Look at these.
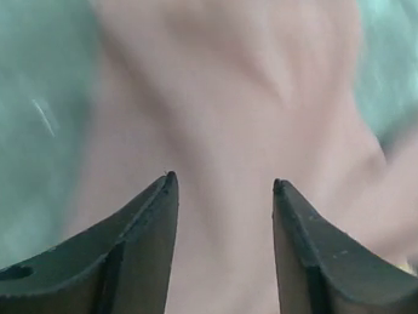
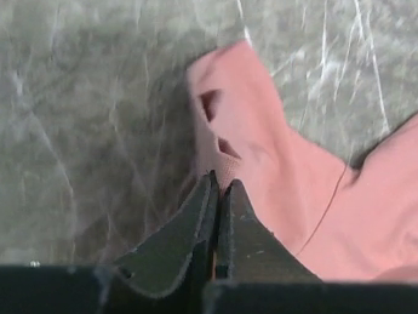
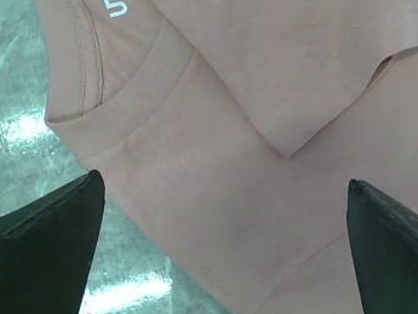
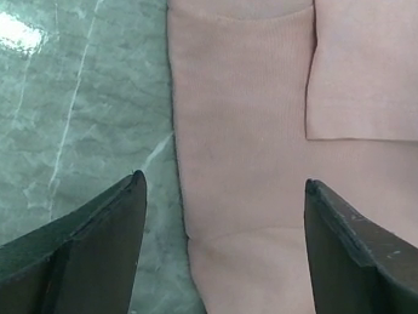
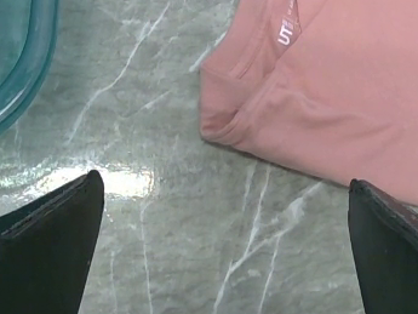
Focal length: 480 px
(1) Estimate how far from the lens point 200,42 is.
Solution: Roughly 36.4cm.
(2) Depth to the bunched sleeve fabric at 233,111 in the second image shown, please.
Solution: Its depth is about 26.8cm.
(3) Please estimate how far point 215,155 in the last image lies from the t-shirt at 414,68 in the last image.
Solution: I get 18.1cm.
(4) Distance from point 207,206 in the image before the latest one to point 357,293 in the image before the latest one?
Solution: Somewhere around 18.2cm.
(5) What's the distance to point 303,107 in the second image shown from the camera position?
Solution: It's roughly 30.7cm from the lens.
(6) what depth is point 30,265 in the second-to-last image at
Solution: The camera is 8.3cm from point 30,265 in the second-to-last image.
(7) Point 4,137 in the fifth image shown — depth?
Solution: Around 33.4cm.
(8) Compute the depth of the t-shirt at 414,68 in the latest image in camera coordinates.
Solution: The t-shirt at 414,68 in the latest image sits about 37.4cm away.
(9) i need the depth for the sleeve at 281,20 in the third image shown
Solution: I'd say 25.7cm.
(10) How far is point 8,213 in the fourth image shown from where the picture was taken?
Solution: Somewhere near 22.6cm.
